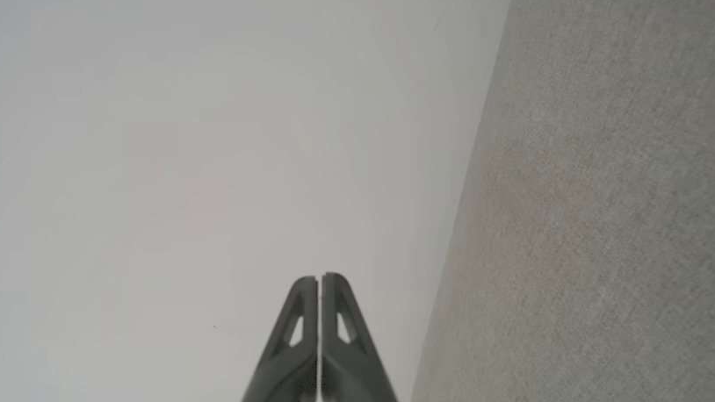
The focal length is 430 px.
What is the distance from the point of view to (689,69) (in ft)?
0.562

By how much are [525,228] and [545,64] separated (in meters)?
0.103

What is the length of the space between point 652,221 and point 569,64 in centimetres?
10.7

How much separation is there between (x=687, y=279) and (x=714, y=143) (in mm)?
50

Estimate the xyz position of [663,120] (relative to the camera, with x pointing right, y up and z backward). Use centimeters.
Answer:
(12.1, 3.2, -18.3)

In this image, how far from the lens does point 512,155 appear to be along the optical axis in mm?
318

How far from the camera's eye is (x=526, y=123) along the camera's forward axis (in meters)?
0.301

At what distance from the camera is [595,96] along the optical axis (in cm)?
22.7

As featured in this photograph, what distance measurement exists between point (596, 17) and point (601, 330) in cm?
15.5

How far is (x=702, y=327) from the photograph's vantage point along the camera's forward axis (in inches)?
6.35

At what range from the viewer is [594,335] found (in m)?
0.215

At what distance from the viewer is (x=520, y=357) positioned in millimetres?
282

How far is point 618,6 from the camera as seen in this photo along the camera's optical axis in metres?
0.214

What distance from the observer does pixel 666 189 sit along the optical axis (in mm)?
179

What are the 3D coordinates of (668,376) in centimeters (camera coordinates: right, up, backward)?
(11.9, -6.8, -17.4)

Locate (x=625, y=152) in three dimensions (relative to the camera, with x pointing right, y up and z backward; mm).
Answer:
(118, 21, -202)
